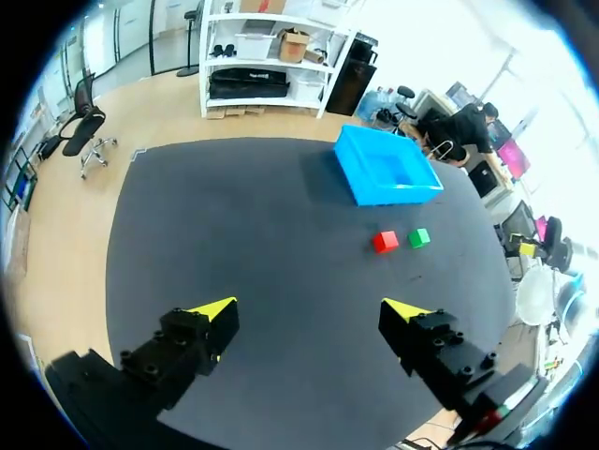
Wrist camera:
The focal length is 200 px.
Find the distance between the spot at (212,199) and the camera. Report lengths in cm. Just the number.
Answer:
29.2
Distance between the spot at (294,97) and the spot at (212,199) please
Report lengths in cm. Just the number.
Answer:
166.8
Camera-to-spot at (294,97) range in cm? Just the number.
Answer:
149.9
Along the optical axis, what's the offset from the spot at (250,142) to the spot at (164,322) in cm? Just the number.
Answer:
-31.0
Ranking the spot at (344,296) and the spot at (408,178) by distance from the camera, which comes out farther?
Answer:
spot at (408,178)
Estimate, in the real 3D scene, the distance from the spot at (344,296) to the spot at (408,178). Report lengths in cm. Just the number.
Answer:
36.0
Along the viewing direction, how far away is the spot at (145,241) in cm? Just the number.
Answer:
22.6
